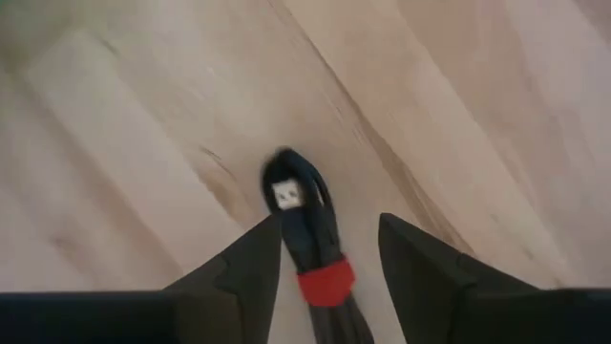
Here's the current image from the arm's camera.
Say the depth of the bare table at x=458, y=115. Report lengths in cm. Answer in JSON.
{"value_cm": 16.6}
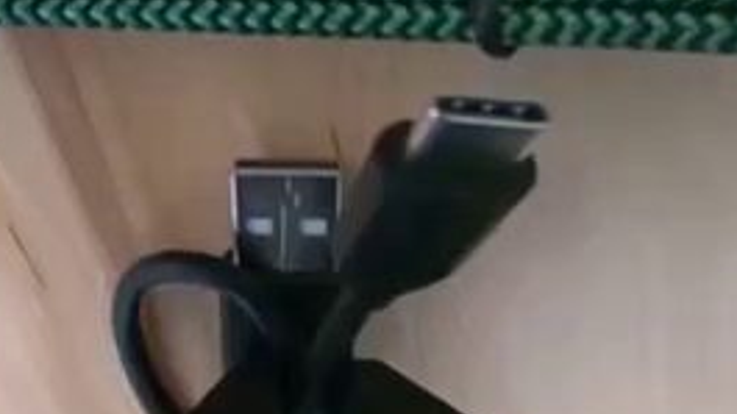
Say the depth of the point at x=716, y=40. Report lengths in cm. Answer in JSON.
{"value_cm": 8.6}
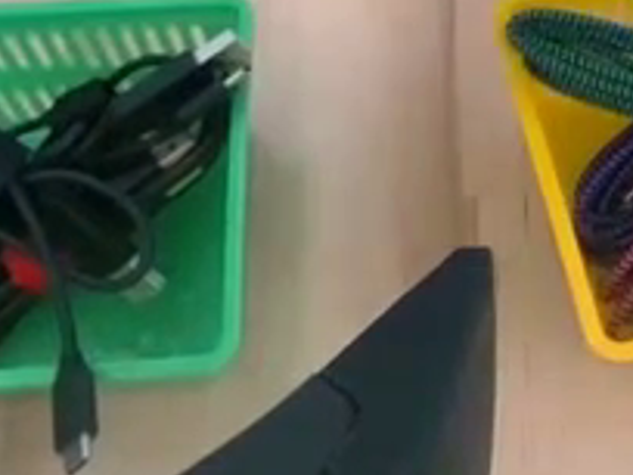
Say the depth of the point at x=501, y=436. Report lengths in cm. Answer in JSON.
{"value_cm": 30.0}
